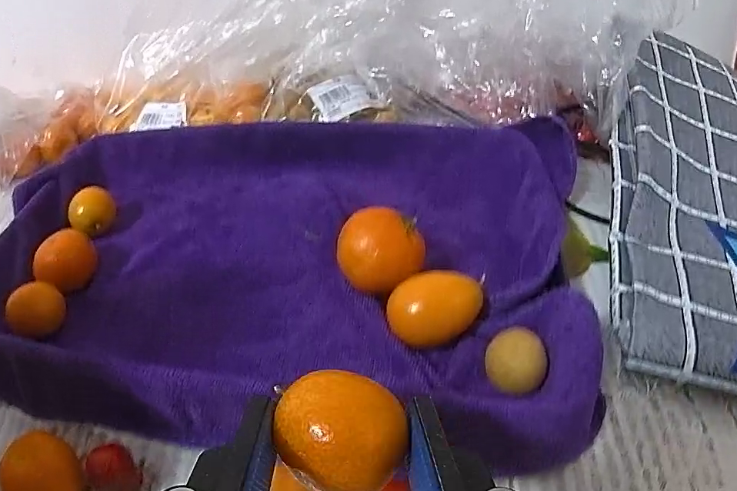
> If someone looked at this image through the back of the sheet, on which side of the tangerine seen at x=64, y=260 would they see the orange seen at x=338, y=426, right or left? Format: JSON
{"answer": "left"}
> Would turning the camera right reduce the error in centring the tangerine seen at x=64, y=260? Format: JSON
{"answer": "no"}
> If pixel size alone were used to judge real size, would that method underestimate or overestimate the tangerine seen at x=64, y=260 relative to the orange seen at x=338, y=426? Format: JSON
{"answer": "underestimate"}
> Someone facing the camera is told to glance toward the small red fruit seen at x=111, y=472. With 12 o'clock straight ahead, should they glance nearer 9 o'clock or 3 o'clock? Format: JSON
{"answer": "3 o'clock"}
> If the small red fruit seen at x=111, y=472 tows the orange seen at x=338, y=426 behind it, which way is the pair heading in the image, left or right? Format: JSON
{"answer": "left"}
